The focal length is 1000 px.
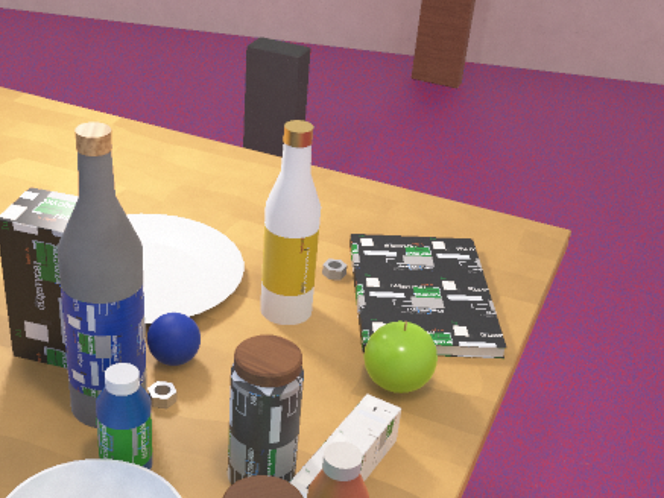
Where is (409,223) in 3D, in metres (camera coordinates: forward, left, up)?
(1.353, -0.103, 0.033)

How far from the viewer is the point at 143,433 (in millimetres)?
884

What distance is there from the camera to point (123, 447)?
0.879m

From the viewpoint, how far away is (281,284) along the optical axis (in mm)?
1105

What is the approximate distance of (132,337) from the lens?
3.024 feet

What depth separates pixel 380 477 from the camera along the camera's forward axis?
3.078 feet

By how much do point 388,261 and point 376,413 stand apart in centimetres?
32.2

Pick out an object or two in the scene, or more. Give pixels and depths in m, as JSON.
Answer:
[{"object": "ball", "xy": [173, 339], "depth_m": 1.019}, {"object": "jar", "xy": [265, 409], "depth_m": 0.837}]

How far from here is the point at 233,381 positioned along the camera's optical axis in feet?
2.770

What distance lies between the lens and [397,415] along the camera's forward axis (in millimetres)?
955

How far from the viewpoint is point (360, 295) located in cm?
117.0

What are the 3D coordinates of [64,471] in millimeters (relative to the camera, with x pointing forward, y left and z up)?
(863, 236, -196)

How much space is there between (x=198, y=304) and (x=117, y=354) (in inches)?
8.69
